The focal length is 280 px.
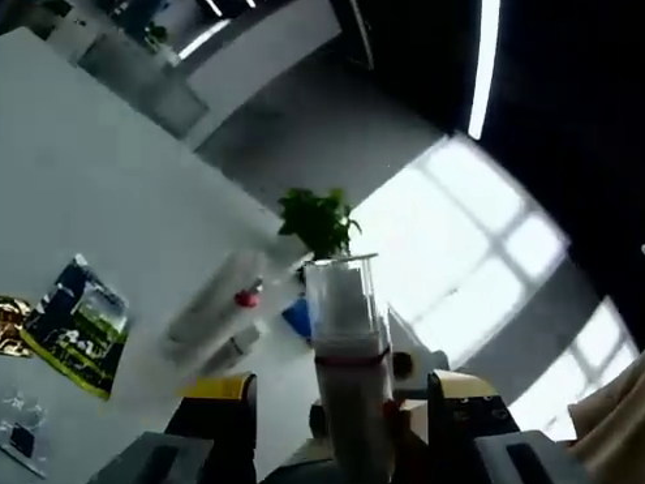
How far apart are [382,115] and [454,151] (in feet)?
2.85

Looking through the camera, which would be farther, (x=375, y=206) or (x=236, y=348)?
(x=375, y=206)

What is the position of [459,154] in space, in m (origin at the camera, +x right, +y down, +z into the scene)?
(1.335, -0.880, 2.392)

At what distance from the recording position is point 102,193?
15.04 inches

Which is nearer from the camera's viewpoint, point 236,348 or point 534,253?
point 236,348

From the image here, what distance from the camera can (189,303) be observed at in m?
0.29

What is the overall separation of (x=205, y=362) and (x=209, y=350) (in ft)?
0.16

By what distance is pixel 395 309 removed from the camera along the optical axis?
220.2 cm

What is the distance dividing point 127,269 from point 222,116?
2770 mm

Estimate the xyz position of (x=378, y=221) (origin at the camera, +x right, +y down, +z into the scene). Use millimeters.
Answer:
(507, -191, 2468)

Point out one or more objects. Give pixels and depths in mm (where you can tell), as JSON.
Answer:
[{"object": "white table", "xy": [46, 211]}, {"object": "small green plant", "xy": [317, 221], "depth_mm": 1065}, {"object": "small clear packet", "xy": [20, 436]}, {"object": "green sachet", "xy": [82, 325]}, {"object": "gold packet", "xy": [4, 324]}, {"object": "pump bottle", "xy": [348, 355], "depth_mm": 90}]

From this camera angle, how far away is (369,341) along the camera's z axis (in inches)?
3.53

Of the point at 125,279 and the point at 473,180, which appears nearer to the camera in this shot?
the point at 125,279

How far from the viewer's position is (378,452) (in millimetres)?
84

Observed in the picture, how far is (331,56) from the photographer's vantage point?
10.415 feet

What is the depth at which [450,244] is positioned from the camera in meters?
2.21

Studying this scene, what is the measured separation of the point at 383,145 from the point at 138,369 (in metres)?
2.77

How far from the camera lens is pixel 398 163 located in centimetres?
254.9
